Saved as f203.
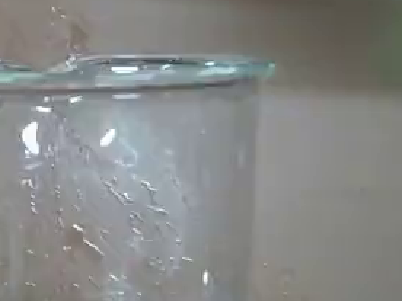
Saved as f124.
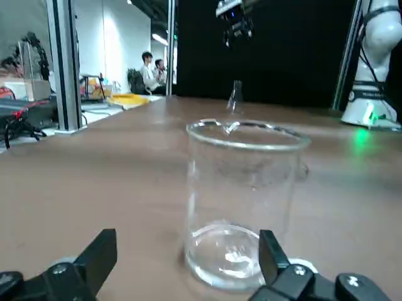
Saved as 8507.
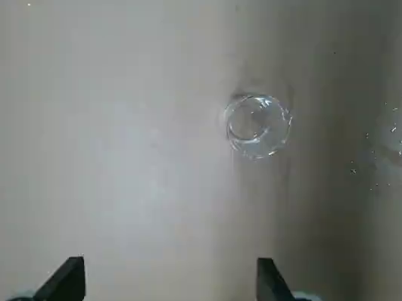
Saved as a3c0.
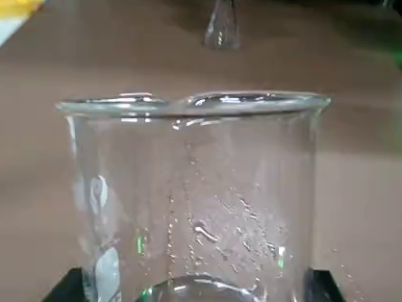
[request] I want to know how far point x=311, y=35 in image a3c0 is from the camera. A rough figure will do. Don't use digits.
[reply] one hundred five centimetres
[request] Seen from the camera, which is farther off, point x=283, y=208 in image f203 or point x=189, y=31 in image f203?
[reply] point x=189, y=31 in image f203
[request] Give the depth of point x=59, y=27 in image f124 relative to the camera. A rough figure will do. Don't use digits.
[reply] fifty-two centimetres
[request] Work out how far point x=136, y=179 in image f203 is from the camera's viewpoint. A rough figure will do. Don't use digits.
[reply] twenty-eight centimetres
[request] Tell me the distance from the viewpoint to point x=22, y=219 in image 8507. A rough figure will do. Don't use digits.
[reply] fifty-nine centimetres
